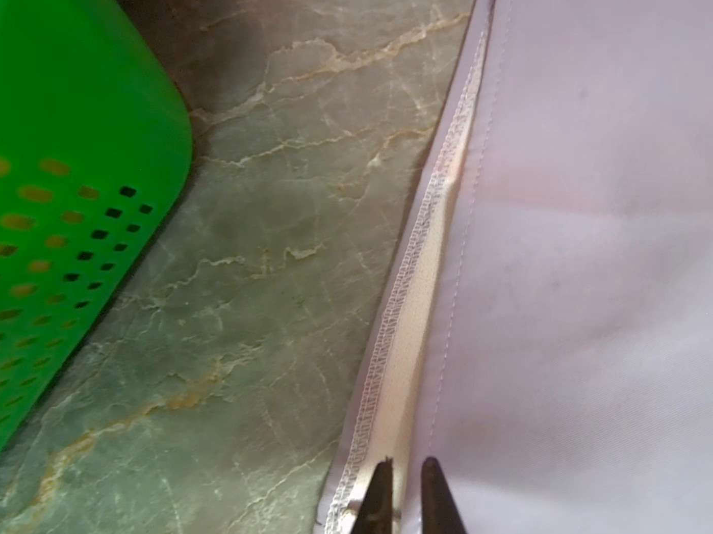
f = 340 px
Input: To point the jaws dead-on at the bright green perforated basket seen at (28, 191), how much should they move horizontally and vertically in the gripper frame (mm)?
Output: Go 86 millimetres left and 70 millimetres up.
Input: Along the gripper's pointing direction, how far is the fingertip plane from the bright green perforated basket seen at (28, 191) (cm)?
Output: About 1.6 centimetres.
